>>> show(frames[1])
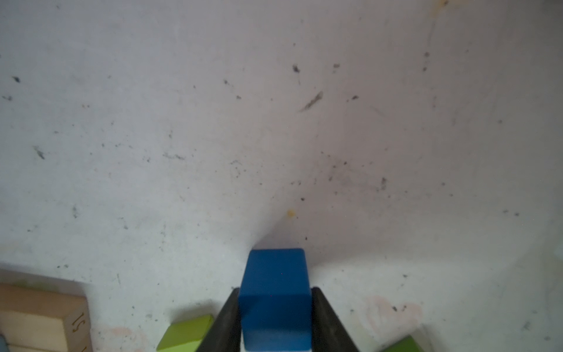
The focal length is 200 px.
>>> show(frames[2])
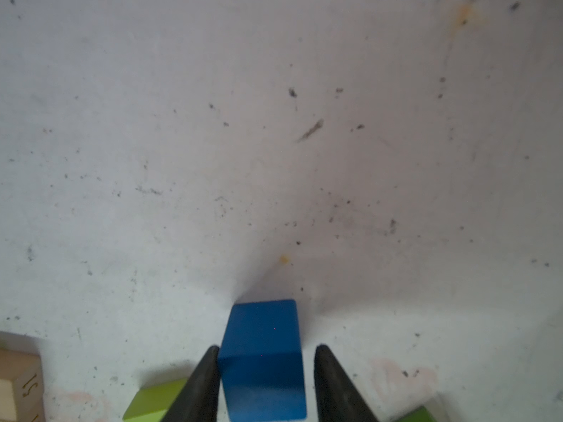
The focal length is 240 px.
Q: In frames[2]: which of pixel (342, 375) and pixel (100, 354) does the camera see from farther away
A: pixel (100, 354)
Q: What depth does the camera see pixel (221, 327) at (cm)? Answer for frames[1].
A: ~7 centimetres
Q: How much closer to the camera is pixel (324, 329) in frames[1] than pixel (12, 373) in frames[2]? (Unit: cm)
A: 3 centimetres
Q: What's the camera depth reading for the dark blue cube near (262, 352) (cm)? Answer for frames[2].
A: ~8 centimetres
